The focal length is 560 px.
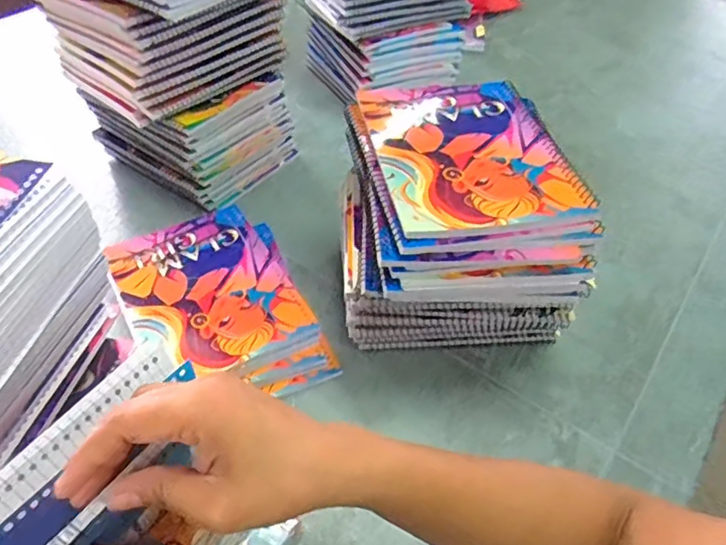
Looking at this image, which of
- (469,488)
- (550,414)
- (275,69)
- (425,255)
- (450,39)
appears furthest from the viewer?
(450,39)

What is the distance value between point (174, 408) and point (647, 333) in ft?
1.698

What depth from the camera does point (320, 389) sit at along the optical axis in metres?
0.503

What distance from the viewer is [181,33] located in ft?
1.785

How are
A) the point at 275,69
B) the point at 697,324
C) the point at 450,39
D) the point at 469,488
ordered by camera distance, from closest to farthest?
the point at 469,488
the point at 697,324
the point at 275,69
the point at 450,39

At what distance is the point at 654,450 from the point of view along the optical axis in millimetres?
493

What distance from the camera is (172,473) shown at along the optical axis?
0.816 feet

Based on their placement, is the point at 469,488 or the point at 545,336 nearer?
the point at 469,488

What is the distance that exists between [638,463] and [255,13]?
594 millimetres

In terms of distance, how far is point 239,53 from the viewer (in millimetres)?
625

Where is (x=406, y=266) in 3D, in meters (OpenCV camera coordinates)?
(0.031, -0.004, 0.397)

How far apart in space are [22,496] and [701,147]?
1001 mm

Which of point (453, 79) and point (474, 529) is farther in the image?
point (453, 79)

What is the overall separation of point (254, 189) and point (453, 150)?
0.322m

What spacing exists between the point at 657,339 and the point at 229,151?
51.7 centimetres

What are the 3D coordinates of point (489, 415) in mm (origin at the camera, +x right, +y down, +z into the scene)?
(113, 127, 495)

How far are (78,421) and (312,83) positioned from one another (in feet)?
2.485

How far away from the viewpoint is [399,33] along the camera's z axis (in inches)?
30.44

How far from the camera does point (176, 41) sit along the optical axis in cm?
54.7

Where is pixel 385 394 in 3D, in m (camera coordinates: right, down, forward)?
(0.021, 0.111, 0.505)

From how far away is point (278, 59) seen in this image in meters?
0.675

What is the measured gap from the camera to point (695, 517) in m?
0.318
